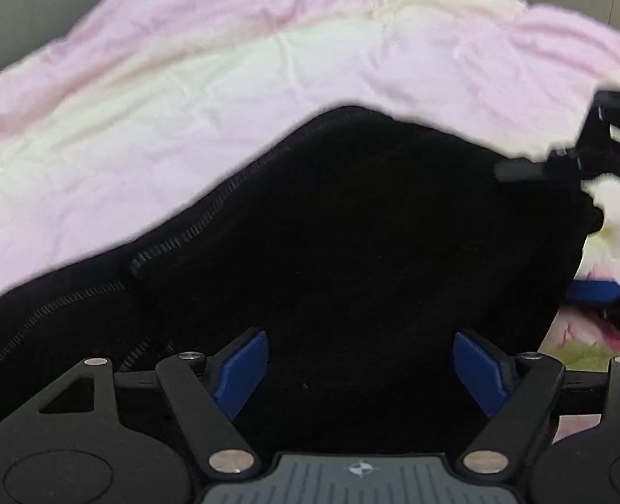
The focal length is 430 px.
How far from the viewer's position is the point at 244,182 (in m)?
0.23

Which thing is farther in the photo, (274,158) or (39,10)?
(39,10)

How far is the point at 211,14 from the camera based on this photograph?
58.4cm

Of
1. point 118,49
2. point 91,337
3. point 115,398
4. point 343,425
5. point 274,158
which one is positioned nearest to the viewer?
point 115,398

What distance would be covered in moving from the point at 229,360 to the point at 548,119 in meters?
0.40

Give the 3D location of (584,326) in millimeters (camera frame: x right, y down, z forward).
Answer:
(148, 43, 197)

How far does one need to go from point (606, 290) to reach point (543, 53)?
454 millimetres

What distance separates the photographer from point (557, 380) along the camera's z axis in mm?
78

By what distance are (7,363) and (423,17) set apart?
666 mm

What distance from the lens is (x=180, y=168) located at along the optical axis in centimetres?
36.2

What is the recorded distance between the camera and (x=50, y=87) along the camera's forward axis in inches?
18.51

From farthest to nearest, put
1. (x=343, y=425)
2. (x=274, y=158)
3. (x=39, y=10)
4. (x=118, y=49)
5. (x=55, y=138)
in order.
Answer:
(x=39, y=10) → (x=118, y=49) → (x=55, y=138) → (x=274, y=158) → (x=343, y=425)

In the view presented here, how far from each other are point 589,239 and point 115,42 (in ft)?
2.08

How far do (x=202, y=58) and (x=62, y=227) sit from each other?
1.016 ft

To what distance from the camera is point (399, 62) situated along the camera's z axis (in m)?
0.46

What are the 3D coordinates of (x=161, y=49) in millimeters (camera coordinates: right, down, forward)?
(-210, -272, 514)

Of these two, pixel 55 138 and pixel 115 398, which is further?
pixel 55 138

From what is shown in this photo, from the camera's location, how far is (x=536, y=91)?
16.10 inches

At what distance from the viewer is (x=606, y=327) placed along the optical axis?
19.3 centimetres

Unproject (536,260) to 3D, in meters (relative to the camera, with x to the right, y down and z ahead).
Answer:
(0.114, 0.006, 0.194)

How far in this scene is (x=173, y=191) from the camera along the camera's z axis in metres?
0.34

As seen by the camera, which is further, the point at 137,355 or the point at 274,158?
the point at 274,158

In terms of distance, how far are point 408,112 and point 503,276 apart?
23.9 cm
